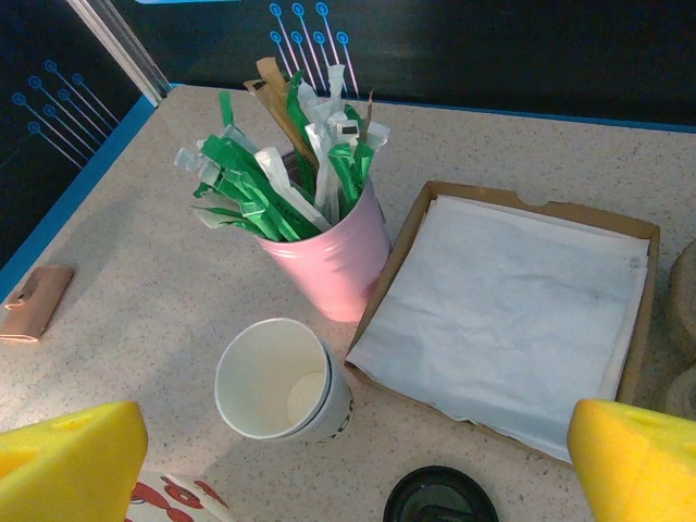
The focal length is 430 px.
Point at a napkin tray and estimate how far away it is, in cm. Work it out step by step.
Location: (522, 315)
Edge pixels: (391, 259), (643, 356)
Size in the image = √((643 − 391)² + (356 − 259)²) = 270 px
True size ≈ 22.3 cm
Distance from the camera = focal length × true size ÷ size in the image = 430 × 22.3 ÷ 270 = 35.5 cm
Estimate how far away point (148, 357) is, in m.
0.498
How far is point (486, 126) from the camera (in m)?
0.533
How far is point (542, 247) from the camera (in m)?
0.402
